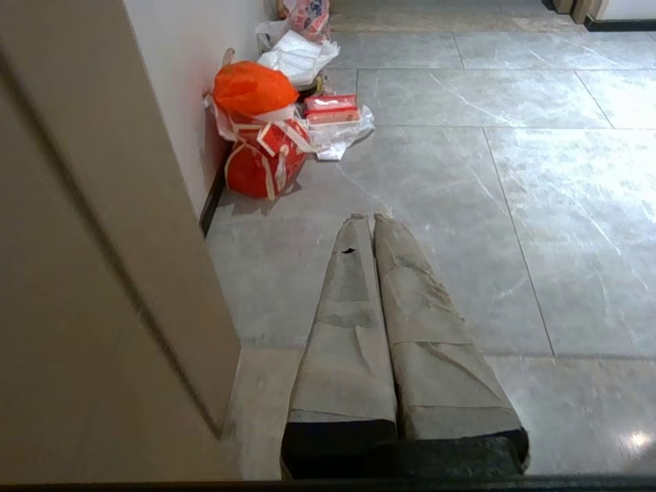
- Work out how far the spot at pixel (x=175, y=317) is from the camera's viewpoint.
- 48.3cm
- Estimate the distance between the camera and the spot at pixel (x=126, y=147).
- 38.6cm
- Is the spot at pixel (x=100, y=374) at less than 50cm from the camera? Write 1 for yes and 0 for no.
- 1
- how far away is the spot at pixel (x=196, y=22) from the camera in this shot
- 104.1cm
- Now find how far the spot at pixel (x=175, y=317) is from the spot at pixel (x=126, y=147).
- 18.9cm
